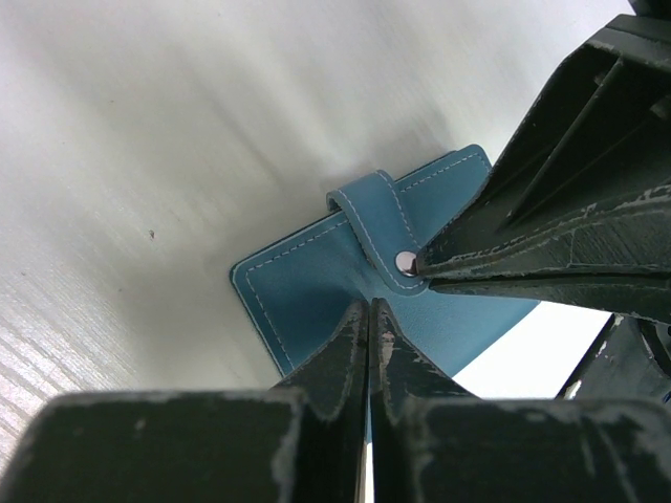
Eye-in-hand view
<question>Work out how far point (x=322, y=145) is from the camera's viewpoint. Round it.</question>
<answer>16 cm</answer>
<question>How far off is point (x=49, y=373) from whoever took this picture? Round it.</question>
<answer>13 cm</answer>
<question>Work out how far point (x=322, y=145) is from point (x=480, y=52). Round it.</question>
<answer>9 cm</answer>
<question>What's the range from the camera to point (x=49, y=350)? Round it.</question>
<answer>13 cm</answer>
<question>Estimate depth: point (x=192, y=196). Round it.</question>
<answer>15 cm</answer>
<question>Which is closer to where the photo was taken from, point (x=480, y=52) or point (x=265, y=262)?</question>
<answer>point (x=265, y=262)</answer>
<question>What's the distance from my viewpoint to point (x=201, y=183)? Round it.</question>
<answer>15 cm</answer>
